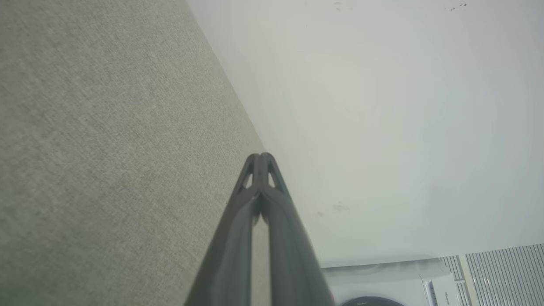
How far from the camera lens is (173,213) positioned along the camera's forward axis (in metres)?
0.189

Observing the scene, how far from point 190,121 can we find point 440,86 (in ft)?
2.187

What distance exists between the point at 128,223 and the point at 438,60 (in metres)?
0.719

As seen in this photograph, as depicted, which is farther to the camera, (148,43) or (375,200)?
(375,200)

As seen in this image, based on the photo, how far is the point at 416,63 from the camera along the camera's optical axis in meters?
0.545

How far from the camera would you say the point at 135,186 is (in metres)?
0.161

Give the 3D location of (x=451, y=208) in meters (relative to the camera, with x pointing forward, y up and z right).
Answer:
(0.841, -0.220, 0.708)

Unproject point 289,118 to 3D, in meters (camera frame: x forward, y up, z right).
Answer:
(0.671, 0.108, 0.056)

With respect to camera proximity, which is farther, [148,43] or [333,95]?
[333,95]

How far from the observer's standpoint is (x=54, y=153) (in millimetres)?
119

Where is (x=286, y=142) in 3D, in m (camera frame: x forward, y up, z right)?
(0.728, 0.036, 0.051)

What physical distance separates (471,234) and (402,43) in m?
0.918

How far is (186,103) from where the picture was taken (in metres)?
0.240

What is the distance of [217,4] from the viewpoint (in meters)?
0.497

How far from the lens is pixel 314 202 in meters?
0.905

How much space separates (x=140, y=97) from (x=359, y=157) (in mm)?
700

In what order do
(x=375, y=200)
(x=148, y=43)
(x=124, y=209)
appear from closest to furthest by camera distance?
(x=124, y=209)
(x=148, y=43)
(x=375, y=200)

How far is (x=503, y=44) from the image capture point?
1.630 feet

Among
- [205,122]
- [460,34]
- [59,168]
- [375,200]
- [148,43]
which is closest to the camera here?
[59,168]

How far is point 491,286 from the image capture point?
1.011 meters

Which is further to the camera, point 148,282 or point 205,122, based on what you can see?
point 205,122

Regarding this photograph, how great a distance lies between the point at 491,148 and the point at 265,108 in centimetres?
74.0
